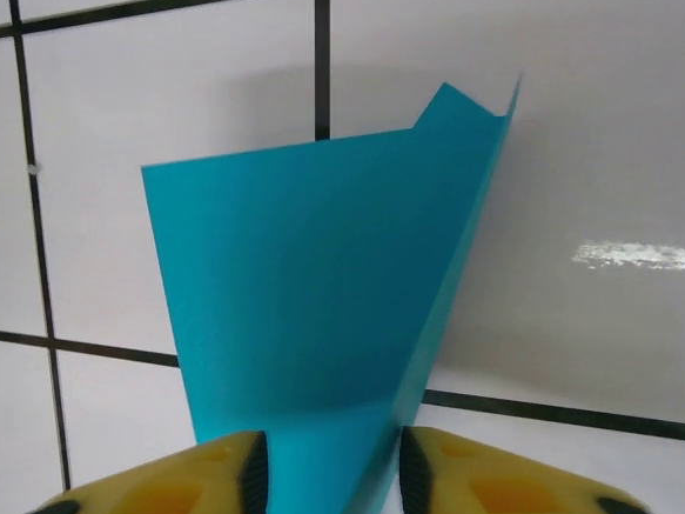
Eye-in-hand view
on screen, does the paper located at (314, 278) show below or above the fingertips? Above
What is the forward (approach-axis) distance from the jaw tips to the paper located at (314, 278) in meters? About 0.020 m
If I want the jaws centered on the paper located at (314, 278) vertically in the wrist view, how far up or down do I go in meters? 0.029 m up
